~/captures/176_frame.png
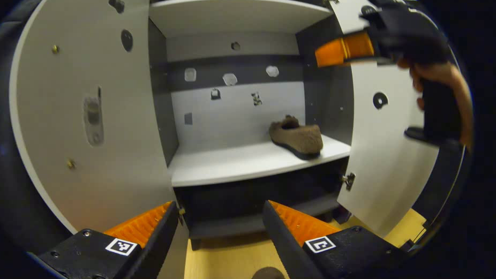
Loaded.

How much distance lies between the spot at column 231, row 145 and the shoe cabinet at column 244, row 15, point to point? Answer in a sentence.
A straight line from the spot at column 231, row 145 to the shoe cabinet at column 244, row 15 would be 45.7 cm long.
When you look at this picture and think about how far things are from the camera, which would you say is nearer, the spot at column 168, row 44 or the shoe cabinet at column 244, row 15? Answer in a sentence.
Of the spot at column 168, row 44 and the shoe cabinet at column 244, row 15, the camera is closer to the shoe cabinet at column 244, row 15.
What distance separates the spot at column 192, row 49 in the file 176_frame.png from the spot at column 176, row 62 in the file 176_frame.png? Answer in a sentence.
The direct distance between the spot at column 192, row 49 in the file 176_frame.png and the spot at column 176, row 62 in the file 176_frame.png works out to 7.5 cm.
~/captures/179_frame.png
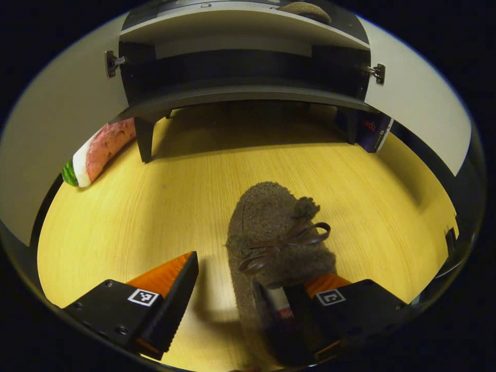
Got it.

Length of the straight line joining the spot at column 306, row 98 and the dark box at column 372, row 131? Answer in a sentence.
Measured point to point, the spot at column 306, row 98 and the dark box at column 372, row 131 are 19.2 cm apart.
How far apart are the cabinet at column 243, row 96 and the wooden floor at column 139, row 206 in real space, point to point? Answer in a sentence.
The actual distance between the cabinet at column 243, row 96 and the wooden floor at column 139, row 206 is close to 25.3 cm.
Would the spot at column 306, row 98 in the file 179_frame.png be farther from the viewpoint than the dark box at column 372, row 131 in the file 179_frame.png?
nope
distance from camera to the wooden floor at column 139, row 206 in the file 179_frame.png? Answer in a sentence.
The camera is separated from the wooden floor at column 139, row 206 in the file 179_frame.png by 21.6 cm.
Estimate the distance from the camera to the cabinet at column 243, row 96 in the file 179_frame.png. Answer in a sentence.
The cabinet at column 243, row 96 in the file 179_frame.png lies at roughly 21.9 cm from the camera.
